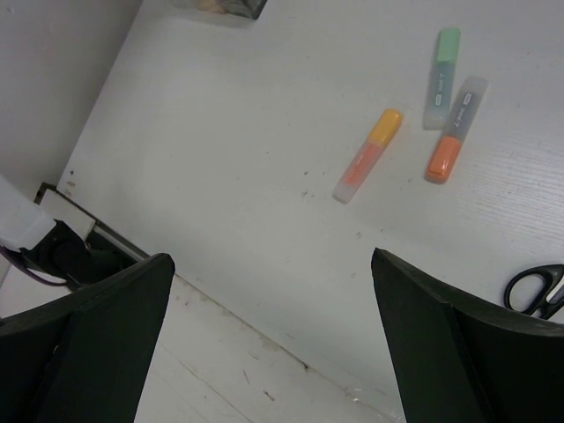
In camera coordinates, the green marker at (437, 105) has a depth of 38.3 centimeters.
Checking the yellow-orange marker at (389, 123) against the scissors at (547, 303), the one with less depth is the scissors.
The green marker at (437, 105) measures 2.4 centimeters across.
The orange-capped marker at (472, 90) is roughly 2.2 centimeters across.
